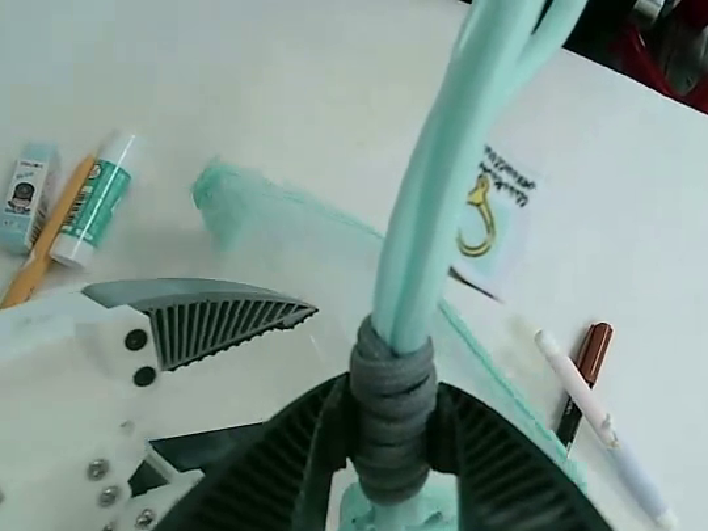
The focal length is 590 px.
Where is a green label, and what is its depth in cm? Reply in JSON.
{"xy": [108, 182], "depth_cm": 31.3}
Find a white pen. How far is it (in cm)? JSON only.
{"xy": [635, 477], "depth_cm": 36.3}
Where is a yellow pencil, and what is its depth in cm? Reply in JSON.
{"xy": [25, 282], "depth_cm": 30.1}
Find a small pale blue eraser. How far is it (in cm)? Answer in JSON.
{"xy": [25, 203], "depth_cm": 30.3}
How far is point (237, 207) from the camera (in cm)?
34.6
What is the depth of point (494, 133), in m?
0.400
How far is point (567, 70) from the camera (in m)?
0.427
